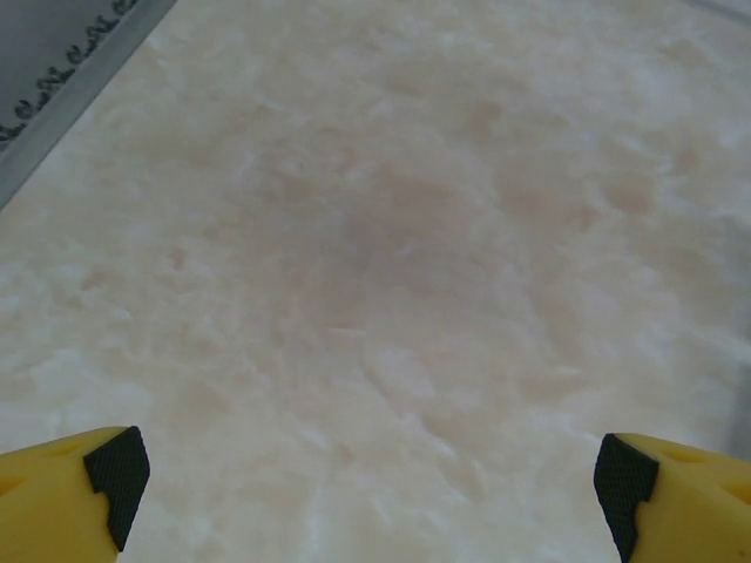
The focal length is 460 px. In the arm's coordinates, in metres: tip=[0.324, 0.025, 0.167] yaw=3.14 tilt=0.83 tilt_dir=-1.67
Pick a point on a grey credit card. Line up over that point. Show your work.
Grey credit card: at (63, 49)
Where the gripper would land: (339, 460)
Error right in the image ≈ -0.203 m
Error up in the image ≈ 0.272 m
Image right, in the arm's axes = (cos(yaw), sin(yaw)) = (cos(3.14), sin(3.14)) = (-1.000, 0.002)
Image up, in the arm's axes = (-sin(yaw), cos(yaw)) = (-0.002, -1.000)
Move = error right · image right + error up · image up = -0.203 · (-1.000, 0.002) + 0.272 · (-0.002, -1.000) = (0.202, -0.272) m
Target = tip + move = (0.324, 0.025) + (0.202, -0.272) = (0.526, -0.247) m
Length of the move = √(0.202² + (-0.272)²) = 0.339 m
Lined up before the move (within 0.02 m)? 0.339 ≥ 0.02, so no
